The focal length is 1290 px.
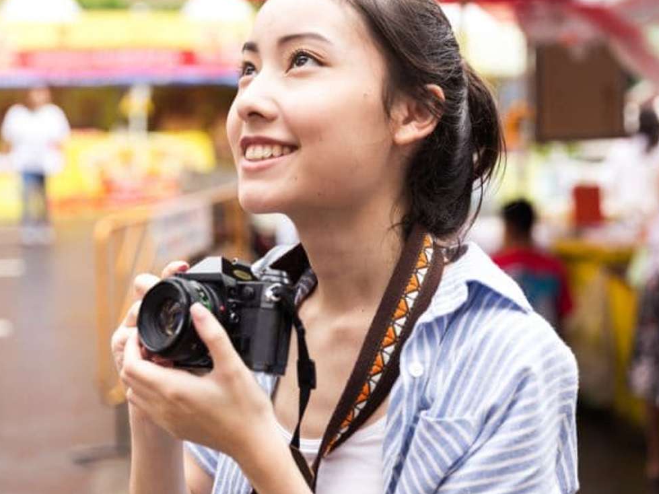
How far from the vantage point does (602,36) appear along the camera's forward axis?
22.7 feet

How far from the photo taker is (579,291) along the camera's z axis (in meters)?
8.02

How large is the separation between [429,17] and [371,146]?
0.69 feet

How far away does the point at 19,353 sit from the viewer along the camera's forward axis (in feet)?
32.1

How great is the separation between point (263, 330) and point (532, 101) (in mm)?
7030

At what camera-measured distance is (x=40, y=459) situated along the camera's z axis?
6.85m

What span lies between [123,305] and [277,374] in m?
5.59

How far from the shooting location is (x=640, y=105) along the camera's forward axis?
30.1ft

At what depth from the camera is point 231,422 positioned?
4.79ft

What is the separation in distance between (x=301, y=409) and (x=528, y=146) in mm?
10815

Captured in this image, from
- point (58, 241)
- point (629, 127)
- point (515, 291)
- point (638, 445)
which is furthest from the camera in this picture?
point (58, 241)

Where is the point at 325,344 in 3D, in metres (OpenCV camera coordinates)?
(-0.01, 0.13, 1.78)

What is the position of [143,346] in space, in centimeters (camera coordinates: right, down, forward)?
(-21, 11, 147)

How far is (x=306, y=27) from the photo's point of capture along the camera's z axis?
5.37 ft

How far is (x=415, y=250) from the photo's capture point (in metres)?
1.70

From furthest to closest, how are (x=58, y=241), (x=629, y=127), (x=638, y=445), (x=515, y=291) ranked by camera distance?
(x=58, y=241) → (x=629, y=127) → (x=638, y=445) → (x=515, y=291)

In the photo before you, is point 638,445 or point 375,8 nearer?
point 375,8

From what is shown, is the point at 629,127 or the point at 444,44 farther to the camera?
the point at 629,127

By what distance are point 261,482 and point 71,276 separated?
1289cm

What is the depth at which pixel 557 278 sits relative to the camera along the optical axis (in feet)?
23.6

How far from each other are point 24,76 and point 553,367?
72.9 ft

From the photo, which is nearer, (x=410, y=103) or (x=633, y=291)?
(x=410, y=103)

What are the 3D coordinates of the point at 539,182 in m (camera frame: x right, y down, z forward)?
(3.03, -0.93, 18.78)
